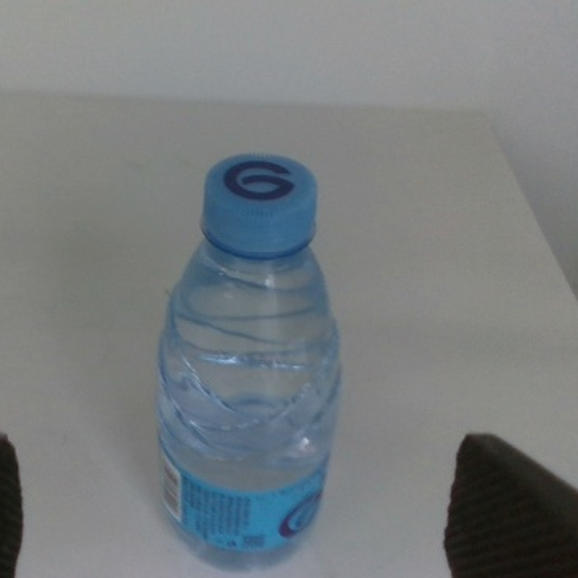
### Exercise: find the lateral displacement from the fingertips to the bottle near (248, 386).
right: 0.7 centimeters

